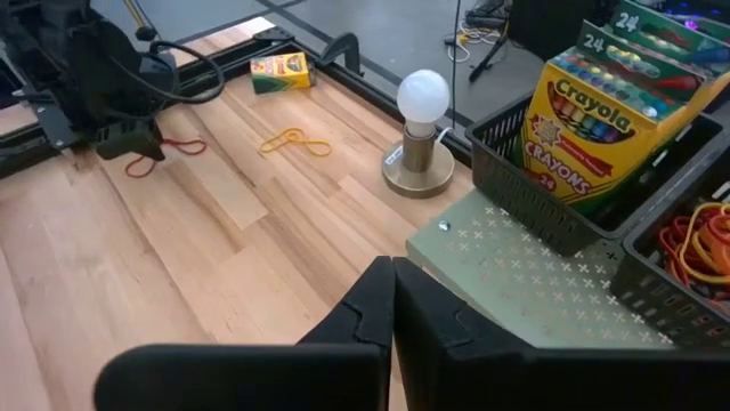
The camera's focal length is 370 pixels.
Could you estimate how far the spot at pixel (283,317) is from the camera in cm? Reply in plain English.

Measured from the camera, the spot at pixel (283,317) is 39 cm away.

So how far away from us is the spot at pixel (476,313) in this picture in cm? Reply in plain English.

The range from the camera to the spot at pixel (476,313) is 7 cm.

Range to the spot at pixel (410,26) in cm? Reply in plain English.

In camera coordinates, the spot at pixel (410,26) has a depth of 261 cm.

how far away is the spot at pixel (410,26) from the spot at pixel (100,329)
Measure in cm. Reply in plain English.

The distance separating the spot at pixel (100,329) and the spot at pixel (410,26) is roughly 271 cm.

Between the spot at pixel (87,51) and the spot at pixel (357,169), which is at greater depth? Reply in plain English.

Comparing how far the spot at pixel (87,51) and the spot at pixel (357,169) are from the camera, the farther is the spot at pixel (357,169).

